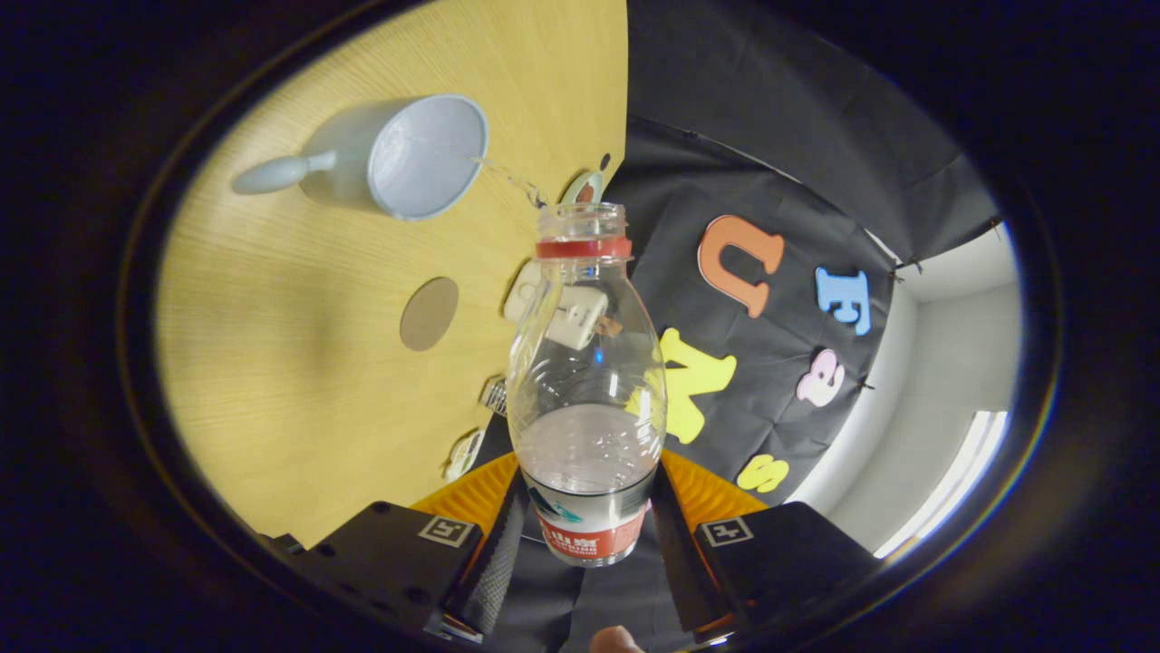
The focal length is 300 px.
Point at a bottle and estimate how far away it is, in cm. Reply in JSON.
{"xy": [586, 382], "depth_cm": 9.4}
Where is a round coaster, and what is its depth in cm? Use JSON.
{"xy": [429, 314], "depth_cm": 33.4}
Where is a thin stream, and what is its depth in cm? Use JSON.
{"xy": [509, 178], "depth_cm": 34.0}
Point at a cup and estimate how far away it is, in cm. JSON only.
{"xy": [399, 156], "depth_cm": 9.2}
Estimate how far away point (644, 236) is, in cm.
83.7
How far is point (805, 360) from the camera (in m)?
0.881
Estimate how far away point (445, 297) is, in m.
0.354
